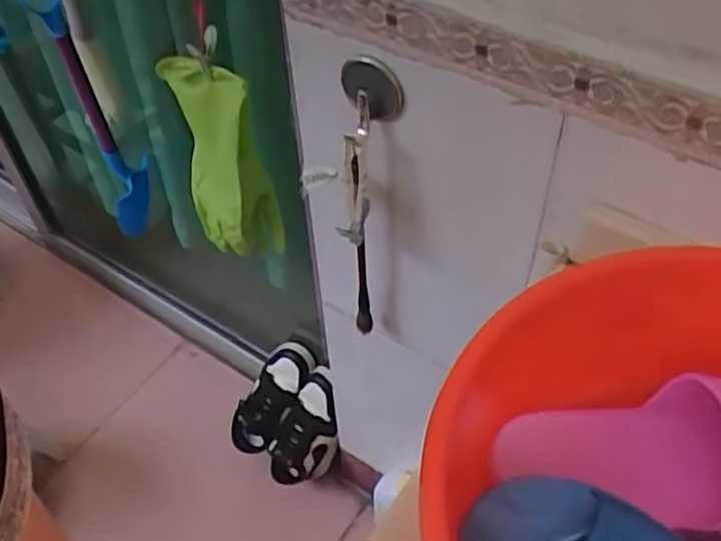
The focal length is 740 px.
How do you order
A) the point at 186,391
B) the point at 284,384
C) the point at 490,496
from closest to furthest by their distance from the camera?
the point at 490,496
the point at 284,384
the point at 186,391

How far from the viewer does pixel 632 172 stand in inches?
20.24

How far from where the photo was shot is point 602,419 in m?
0.452

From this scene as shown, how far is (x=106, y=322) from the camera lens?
5.318 feet

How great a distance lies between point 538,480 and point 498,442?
7.7cm

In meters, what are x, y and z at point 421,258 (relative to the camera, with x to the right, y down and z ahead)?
(0.060, -0.011, 0.724)

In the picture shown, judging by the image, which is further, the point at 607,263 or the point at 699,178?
the point at 699,178

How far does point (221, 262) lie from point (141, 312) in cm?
28.4

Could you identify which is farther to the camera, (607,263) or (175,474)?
(175,474)

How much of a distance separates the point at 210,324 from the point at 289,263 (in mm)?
318

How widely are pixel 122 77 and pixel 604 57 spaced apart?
0.954m

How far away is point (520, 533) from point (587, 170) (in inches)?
10.85

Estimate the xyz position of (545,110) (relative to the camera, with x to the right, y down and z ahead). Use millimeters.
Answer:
(128, -111, 511)

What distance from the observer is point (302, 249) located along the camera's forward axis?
1.186 m

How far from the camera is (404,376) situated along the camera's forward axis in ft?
3.149

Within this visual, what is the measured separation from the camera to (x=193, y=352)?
58.96 inches

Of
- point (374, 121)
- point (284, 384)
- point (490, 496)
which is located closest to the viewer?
point (490, 496)

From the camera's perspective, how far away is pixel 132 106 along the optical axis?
125.8 centimetres

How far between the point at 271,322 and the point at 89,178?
56.0cm

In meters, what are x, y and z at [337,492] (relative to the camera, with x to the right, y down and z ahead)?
(-0.039, 0.382, 1.269)

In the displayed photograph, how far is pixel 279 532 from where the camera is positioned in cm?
123.3

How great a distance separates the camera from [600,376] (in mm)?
471

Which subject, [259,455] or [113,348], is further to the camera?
[113,348]
